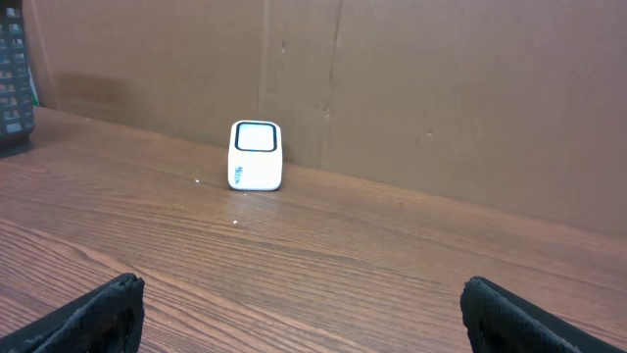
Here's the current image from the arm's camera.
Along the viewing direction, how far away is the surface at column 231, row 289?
Maybe 33.9 cm.

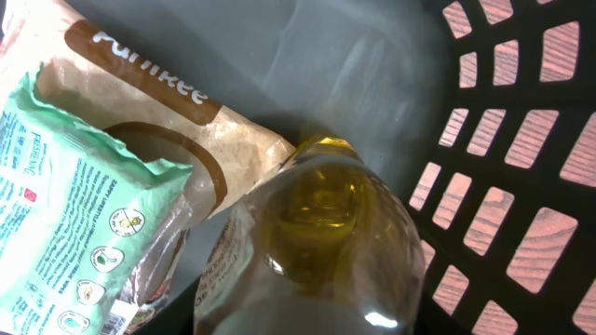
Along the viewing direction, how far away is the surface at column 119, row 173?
Maybe 11.5 cm.

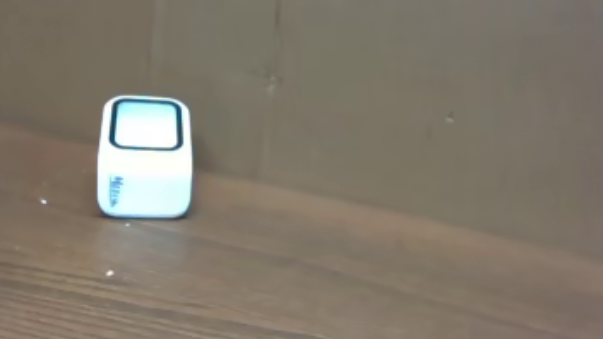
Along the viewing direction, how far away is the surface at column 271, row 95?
Maybe 61.7 cm.

